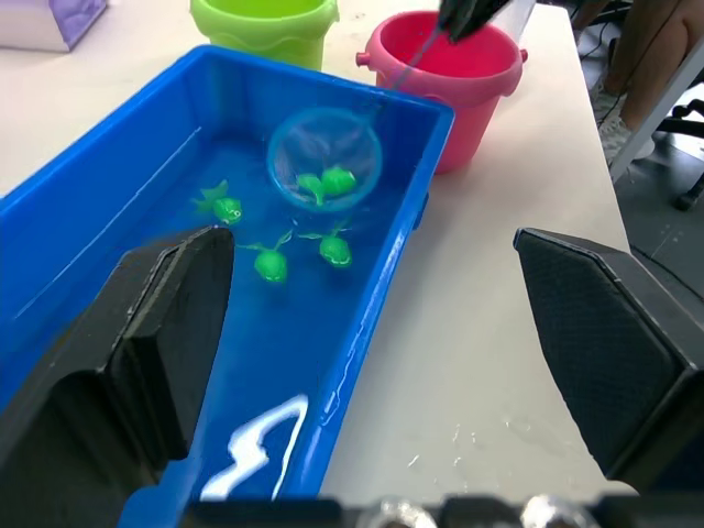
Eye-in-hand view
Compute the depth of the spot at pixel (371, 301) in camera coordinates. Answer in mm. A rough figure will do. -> ~189 mm
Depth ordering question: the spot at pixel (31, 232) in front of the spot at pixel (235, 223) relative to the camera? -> yes
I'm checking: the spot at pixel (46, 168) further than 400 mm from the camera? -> no
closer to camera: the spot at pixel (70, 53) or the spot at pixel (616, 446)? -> the spot at pixel (616, 446)
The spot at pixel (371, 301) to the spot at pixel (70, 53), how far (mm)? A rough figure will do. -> ~466 mm
